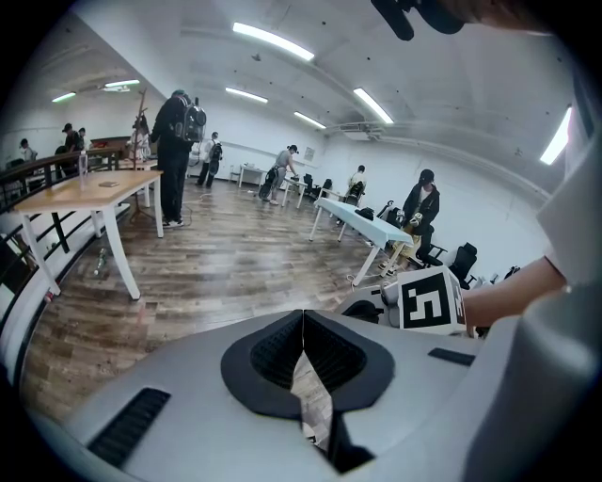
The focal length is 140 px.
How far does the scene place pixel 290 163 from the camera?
139.12 inches

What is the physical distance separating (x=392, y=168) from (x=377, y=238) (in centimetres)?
350.3

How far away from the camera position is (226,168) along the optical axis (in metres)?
4.667

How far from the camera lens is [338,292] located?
4.861 feet

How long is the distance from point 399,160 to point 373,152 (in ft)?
3.191

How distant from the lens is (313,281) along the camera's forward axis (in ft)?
5.026

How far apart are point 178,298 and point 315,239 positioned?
6.992ft

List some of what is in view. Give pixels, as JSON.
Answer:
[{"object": "wooden table", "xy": [85, 192]}]

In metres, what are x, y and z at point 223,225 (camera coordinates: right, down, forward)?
(-1.185, -0.229, 1.973)

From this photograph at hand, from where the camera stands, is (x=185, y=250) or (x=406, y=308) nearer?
(x=406, y=308)

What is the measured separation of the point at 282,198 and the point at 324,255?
329.9 cm

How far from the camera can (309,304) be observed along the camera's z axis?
1222 millimetres

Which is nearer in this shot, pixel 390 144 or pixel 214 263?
pixel 214 263

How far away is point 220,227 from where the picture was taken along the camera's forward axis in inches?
75.11

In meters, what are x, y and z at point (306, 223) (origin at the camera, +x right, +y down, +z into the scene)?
(0.087, -0.386, 3.175)

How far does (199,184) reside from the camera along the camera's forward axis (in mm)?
3552

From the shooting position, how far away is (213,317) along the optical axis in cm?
82.5

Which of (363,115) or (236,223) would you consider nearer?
(236,223)
